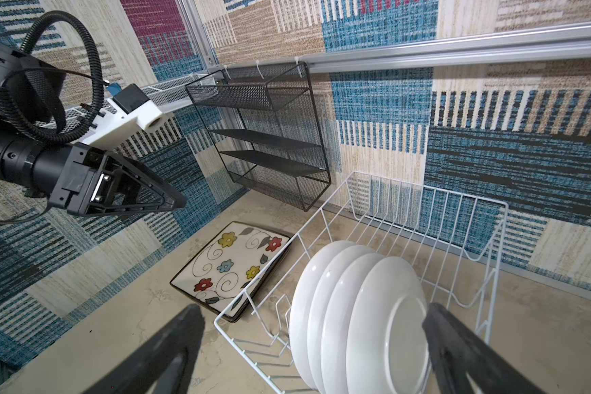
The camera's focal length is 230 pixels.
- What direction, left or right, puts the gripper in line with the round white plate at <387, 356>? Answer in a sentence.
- Horizontally, the round white plate at <387, 356> is offset from the gripper to the right.
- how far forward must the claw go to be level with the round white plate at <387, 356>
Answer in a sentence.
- Ignoring sideways offset, the round white plate at <387, 356> is ahead of the fingertips along the gripper's axis by 8.8 centimeters.
